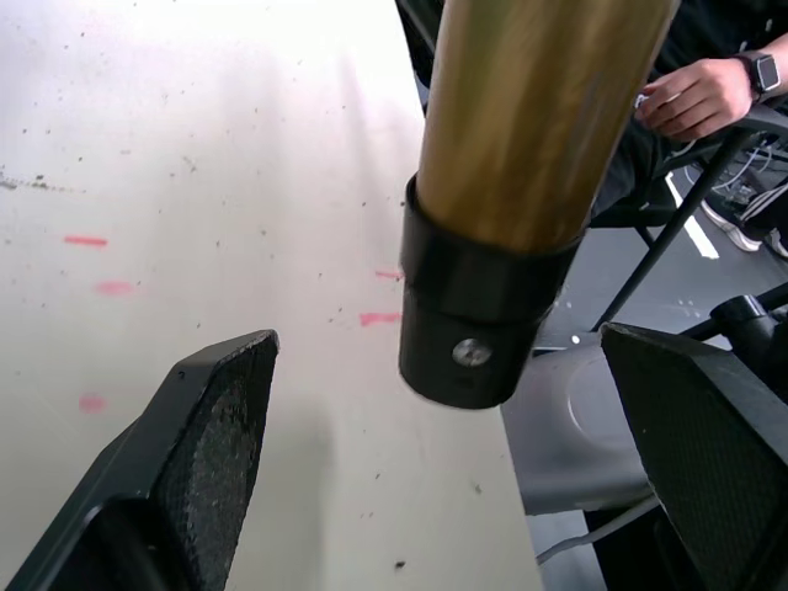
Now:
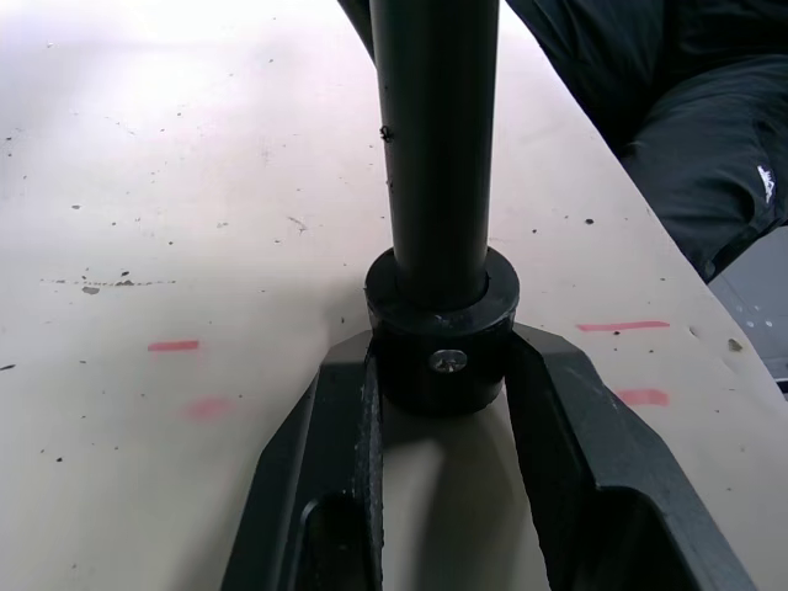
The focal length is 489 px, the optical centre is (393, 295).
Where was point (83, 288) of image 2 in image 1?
[2, 182]
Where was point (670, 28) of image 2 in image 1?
hidden
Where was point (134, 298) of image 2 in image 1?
[49, 198]
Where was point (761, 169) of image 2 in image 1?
hidden
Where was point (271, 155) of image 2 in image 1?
[171, 99]
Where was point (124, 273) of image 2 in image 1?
[39, 177]
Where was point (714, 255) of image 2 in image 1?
hidden
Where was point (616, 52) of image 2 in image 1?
hidden
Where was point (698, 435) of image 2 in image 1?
hidden
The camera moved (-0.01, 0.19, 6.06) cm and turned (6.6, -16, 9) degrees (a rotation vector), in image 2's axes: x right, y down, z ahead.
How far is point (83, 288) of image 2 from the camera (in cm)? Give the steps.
Same point in image 1: (2, 182)
Lens distortion: small
Without the rotation = (2, 182) rotated by (-6.6, 16, -9) degrees = (186, 295)
Parallax in x = 186 - 83 = 103 px
Pixels from centre = 186 - 393 = -207 px
Depth = (focal length * move right - pixels from centre * move ahead) / parallax = (489 * (-0.01) - (-207) * 6.06) / 103 = (-4.89 - (-1254.42)) / 103 = 1249.53 / 103 = 12.1 cm
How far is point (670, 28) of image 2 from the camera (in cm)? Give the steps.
Same point in image 1: hidden, so can't triangulate
Depth: about 62.8 cm
